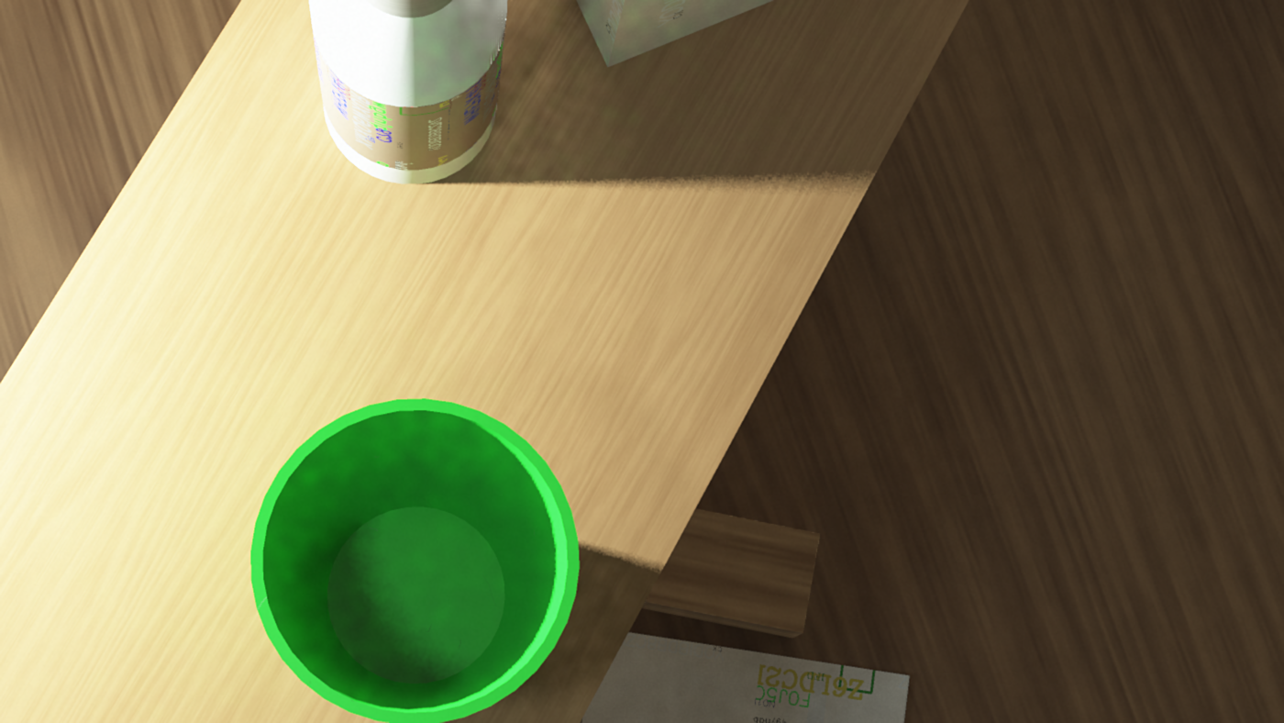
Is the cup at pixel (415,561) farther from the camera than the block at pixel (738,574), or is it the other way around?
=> the block
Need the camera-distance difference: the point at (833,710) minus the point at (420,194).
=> about 418 mm
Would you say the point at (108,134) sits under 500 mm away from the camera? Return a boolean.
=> false
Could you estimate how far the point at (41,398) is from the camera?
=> about 640 mm
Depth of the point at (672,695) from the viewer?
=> about 1075 mm
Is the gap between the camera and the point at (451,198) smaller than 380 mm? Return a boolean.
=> false
